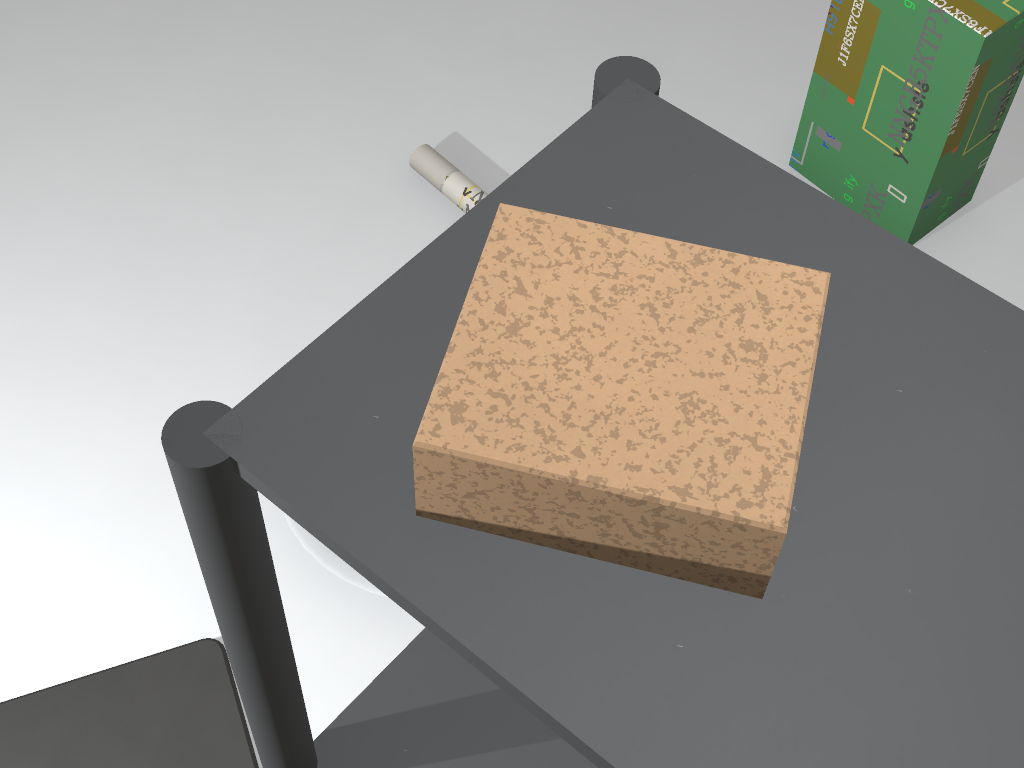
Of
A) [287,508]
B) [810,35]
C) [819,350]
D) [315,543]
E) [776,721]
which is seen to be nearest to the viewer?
[776,721]

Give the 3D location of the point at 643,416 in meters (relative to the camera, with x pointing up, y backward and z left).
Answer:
(-0.007, -0.290, -0.027)

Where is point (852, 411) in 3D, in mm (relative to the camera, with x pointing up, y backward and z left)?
(-6, -327, -78)

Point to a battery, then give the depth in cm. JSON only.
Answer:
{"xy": [446, 178], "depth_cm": 90.1}

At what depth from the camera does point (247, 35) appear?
998mm

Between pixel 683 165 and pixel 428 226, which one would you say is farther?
pixel 428 226

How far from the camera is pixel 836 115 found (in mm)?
878

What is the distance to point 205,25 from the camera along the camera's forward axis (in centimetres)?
100.3

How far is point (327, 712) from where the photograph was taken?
711 millimetres

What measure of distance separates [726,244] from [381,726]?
22.5cm

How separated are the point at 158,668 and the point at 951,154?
20.82 inches

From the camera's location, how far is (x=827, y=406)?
0.328 m

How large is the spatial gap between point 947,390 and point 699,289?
0.222 ft

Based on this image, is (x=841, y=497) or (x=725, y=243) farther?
(x=725, y=243)

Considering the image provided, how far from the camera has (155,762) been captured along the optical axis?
682 mm

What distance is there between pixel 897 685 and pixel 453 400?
10.6cm

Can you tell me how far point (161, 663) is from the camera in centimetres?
71.1

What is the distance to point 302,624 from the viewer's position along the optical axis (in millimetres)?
738
